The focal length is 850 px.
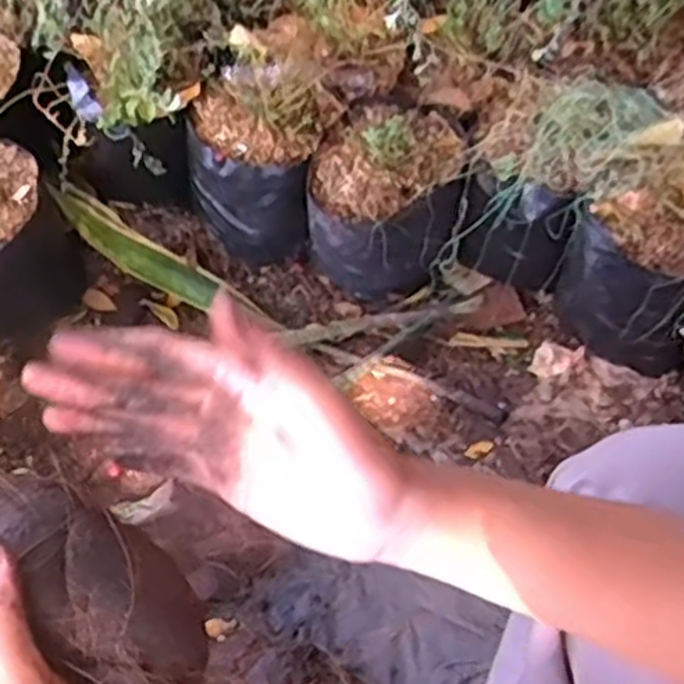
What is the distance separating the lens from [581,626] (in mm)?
340

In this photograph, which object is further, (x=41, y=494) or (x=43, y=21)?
(x=43, y=21)

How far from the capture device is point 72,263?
0.913 m

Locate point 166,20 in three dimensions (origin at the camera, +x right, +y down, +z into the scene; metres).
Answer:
(-0.177, -0.316, 0.842)

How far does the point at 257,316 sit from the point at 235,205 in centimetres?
12.3

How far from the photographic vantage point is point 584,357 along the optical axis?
0.874m

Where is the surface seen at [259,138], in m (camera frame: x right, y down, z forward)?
(-0.086, -0.200, 0.848)

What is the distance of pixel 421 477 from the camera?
31.0 cm

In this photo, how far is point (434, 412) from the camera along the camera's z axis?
87.0cm

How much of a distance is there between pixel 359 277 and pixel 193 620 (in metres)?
0.602

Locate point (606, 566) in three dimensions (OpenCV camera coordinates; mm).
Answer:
(95, 83, 322)

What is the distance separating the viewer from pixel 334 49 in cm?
88.6

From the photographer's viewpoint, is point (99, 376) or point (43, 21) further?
point (43, 21)

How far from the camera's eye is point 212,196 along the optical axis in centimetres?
89.0

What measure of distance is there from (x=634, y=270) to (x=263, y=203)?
0.353 meters

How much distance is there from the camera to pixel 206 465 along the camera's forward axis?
13.39 inches

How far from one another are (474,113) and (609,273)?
0.685ft

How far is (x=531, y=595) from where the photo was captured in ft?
1.089

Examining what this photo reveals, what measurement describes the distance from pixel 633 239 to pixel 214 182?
1.300 feet

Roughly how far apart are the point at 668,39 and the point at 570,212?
23.0cm
